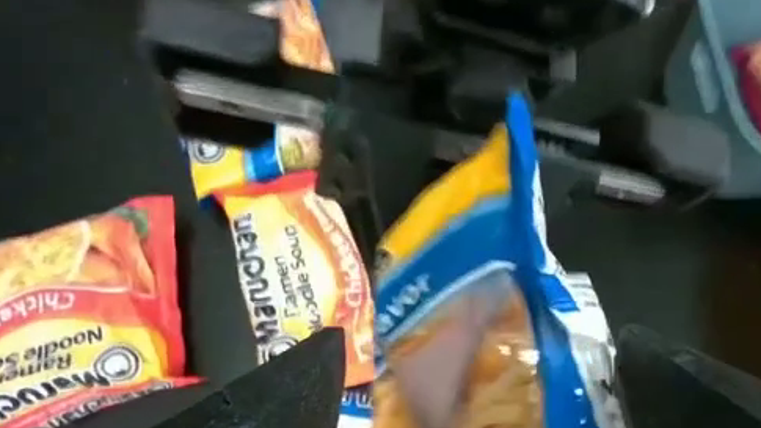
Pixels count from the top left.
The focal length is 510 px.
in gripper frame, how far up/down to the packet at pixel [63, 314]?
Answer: 2.4 inches down
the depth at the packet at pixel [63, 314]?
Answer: about 10.4 inches
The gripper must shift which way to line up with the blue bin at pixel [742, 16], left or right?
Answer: right
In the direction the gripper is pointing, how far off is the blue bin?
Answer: about 11.9 inches
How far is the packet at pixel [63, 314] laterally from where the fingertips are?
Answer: 8.2 inches to the left
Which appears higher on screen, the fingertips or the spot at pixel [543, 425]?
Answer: the fingertips
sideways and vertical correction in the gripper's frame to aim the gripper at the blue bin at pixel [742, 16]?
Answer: 7.9 inches to the right; 3.7 inches up
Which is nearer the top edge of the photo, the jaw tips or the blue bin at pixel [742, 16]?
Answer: the blue bin at pixel [742, 16]
